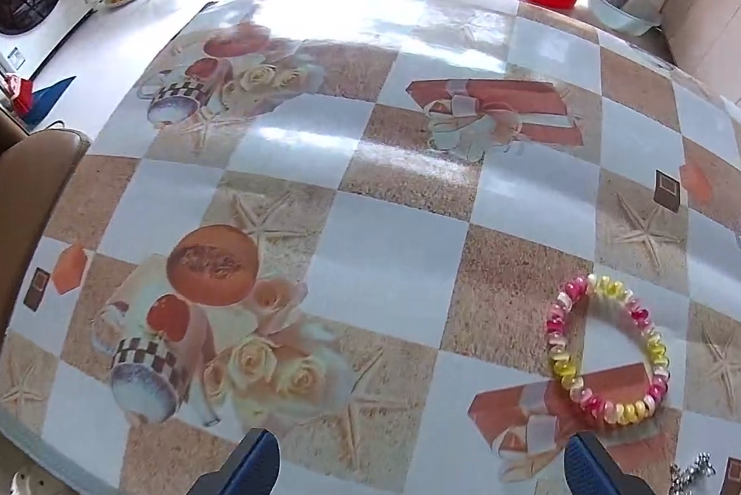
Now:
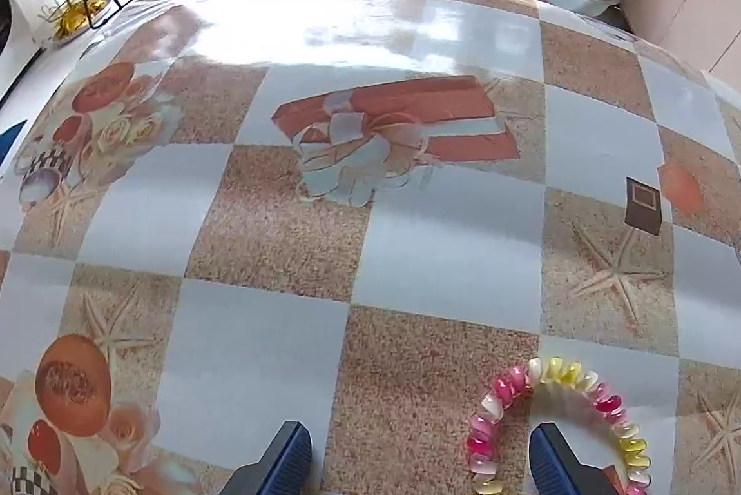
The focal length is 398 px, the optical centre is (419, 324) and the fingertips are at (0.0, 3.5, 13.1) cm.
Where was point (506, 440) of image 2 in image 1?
[571, 328]
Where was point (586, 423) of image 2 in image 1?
[625, 329]
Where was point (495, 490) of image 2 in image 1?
[565, 357]
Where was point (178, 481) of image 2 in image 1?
[317, 339]
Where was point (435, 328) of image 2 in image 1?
[526, 247]
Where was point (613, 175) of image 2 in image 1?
[646, 167]
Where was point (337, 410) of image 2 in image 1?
[456, 293]
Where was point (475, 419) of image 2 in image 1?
[553, 307]
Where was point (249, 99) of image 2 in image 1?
[385, 71]
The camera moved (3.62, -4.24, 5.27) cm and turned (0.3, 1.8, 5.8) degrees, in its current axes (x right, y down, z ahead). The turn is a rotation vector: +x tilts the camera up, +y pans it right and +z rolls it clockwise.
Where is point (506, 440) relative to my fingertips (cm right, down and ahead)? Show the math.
Match in image 1: (571, 328)
Lens distortion: small
With the camera's turn undone = (571, 328) rotated by (-0.3, -1.8, -5.8) degrees = (557, 315)
Parallax in y = 315 - 440 = -125 px
Pixels from centre = 315 - 324 = -9 px
Depth = (focal length * move down - pixels from centre * move ahead) / parallax = (398 * (-4.24) - (-9) * 5.27) / (-125) = (-1687.52 - (-47.43)) / (-125) = -1640.09 / (-125) = 13.1 cm
Right of the camera: about 3.0 cm
Down from the camera: about 4.0 cm
From the fingertips = (right, down, depth) - fingertips = (3.0, 4.0, 13.1) - (0.0, 3.5, 13.1) = (3.0, 0.5, 0.0) cm
Would closing now pinch that exact spot? maybe
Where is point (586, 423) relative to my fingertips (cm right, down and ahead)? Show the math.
Match in image 1: (625, 329)
Lens distortion: too large to triangulate
Depth by eye: about 13.0 cm
Right of the camera: about 5.9 cm
Down from the camera: about 3.5 cm
From the fingertips = (right, down, depth) - fingertips = (5.9, 3.5, 13.0) - (0.0, 3.5, 13.1) = (5.9, 0.0, -0.1) cm
Would closing now pinch that exact spot? no
